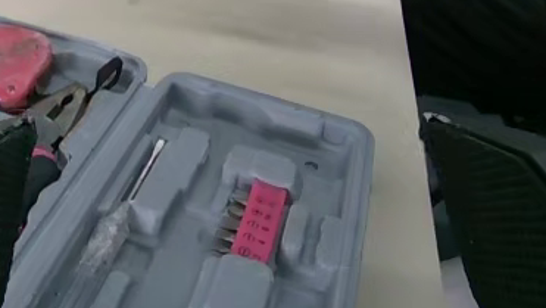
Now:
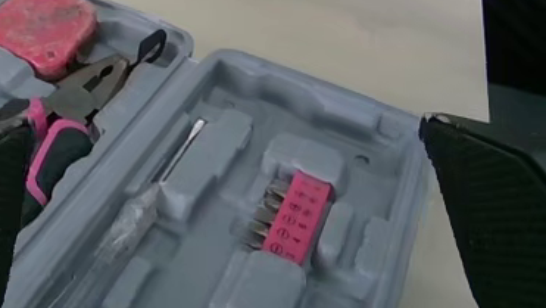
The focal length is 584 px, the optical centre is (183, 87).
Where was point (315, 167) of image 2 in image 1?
[271, 175]
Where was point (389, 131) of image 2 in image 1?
[333, 138]
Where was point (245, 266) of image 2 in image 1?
[217, 269]
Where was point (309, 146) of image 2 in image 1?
[264, 157]
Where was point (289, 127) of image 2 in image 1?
[243, 141]
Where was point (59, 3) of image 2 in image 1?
[15, 38]
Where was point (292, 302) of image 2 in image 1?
[263, 298]
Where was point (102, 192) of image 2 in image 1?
[75, 213]
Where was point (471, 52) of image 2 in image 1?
[398, 62]
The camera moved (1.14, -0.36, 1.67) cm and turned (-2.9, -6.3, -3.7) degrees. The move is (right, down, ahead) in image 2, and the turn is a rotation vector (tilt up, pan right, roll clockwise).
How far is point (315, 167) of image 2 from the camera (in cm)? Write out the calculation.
Same point in image 1: (271, 175)
Lens distortion: small
Corrected for the turn = (271, 175) rotated by (2.9, 6.3, 3.7) degrees = (332, 154)
Parallax in x = 332 - 315 = 17 px
Pixels from centre = 332 - 183 = 149 px
Depth = (focal length * move right - pixels from centre * move ahead) / parallax = (584 * 1.14 - 149 * 1.67) / 17 = (665.76 - 248.83) / 17 = 416.93 / 17 = 24.5 cm
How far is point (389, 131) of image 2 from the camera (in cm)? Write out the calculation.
Same point in image 1: (333, 138)
Lens distortion: small
Corrected for the turn = (333, 138) rotated by (2.9, 6.3, 3.7) degrees = (400, 122)
Parallax in x = 400 - 389 = 11 px
Pixels from centre = 400 - 183 = 217 px
Depth = (focal length * move right - pixels from centre * move ahead) / parallax = (584 * 1.14 - 217 * 1.67) / 11 = (665.76 - 362.39) / 11 = 303.37 / 11 = 27.6 cm
